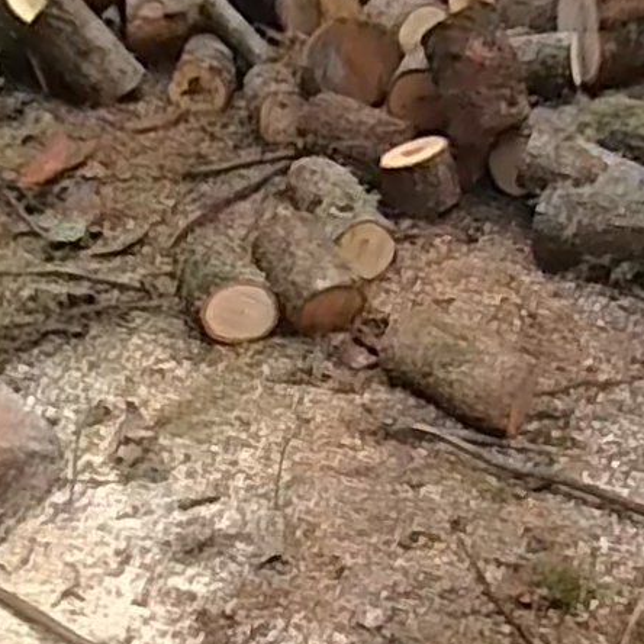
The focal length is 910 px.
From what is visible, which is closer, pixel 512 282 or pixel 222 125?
pixel 512 282

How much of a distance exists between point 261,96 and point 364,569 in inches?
52.09

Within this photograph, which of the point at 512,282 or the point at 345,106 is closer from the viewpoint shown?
the point at 512,282

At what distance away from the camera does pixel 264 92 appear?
2120 mm

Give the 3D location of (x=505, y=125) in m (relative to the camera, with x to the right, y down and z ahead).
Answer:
(0.342, -0.356, 1.749)

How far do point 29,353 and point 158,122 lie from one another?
3.068 feet

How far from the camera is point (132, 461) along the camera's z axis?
1.275 meters

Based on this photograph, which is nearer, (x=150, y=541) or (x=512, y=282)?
(x=150, y=541)

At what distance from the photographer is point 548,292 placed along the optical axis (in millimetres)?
1533

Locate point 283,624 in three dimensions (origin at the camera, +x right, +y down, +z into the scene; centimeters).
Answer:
(-4.4, 34.9, 101.1)

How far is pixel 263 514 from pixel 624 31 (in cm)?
122.5

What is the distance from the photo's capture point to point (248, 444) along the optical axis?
1281 millimetres

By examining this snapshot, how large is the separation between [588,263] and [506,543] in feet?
2.062

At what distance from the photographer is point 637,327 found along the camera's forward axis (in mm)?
1435

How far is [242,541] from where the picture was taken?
3.659ft

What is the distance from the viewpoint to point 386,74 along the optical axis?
1.946m

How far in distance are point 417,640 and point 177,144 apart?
4.859 feet

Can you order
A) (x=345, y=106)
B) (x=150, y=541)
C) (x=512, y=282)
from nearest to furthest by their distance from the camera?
(x=150, y=541) < (x=512, y=282) < (x=345, y=106)

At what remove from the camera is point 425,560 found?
1.068 m

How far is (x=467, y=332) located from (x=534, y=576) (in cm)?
38.3

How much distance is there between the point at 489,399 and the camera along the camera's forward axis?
120.5 centimetres

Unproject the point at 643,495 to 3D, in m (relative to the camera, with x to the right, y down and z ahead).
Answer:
(0.415, 0.225, 1.147)

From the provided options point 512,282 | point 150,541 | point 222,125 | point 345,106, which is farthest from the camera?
point 222,125
